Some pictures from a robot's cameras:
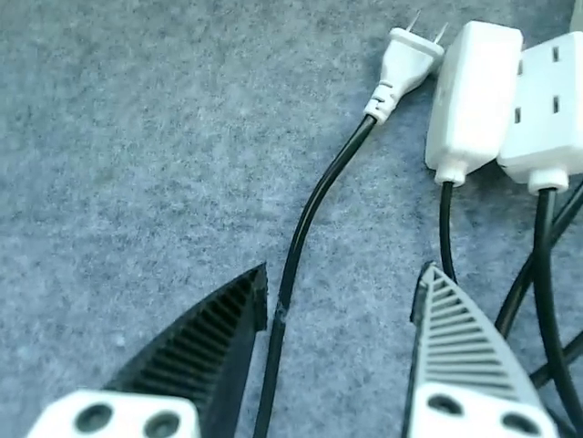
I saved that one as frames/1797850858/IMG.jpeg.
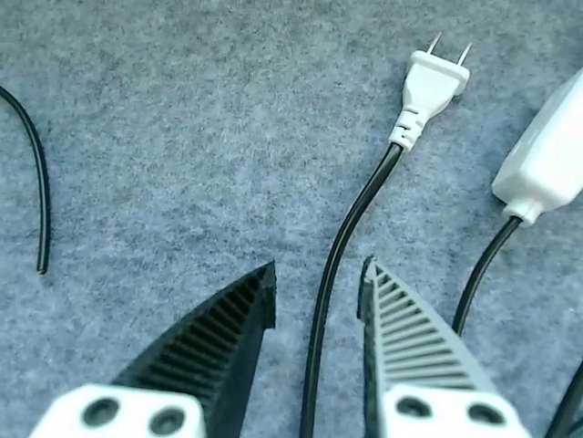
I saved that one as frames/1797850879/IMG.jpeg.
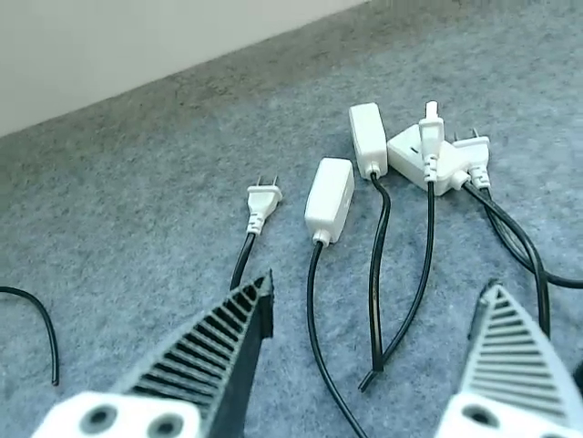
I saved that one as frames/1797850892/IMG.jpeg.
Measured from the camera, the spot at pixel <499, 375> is 8.3 centimetres away.
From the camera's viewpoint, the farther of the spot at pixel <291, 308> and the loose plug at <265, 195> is the loose plug at <265, 195>.
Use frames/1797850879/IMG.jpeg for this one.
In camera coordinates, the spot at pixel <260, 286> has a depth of 11.9 centimetres.
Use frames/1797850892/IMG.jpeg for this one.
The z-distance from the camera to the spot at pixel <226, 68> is 40.4 centimetres.
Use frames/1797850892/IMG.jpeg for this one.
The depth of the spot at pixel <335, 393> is 20.0 centimetres.
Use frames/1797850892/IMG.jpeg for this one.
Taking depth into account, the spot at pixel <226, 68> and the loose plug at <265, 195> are 18.6 centimetres apart.
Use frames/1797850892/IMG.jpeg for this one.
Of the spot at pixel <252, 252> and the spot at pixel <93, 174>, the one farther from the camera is the spot at pixel <93, 174>.
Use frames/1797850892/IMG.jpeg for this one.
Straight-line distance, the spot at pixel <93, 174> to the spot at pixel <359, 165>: 22.6 centimetres.
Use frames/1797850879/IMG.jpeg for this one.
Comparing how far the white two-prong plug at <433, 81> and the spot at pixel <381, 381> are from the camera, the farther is the white two-prong plug at <433, 81>.
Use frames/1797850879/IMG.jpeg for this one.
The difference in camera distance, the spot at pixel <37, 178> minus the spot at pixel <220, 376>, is 7.8 centimetres.
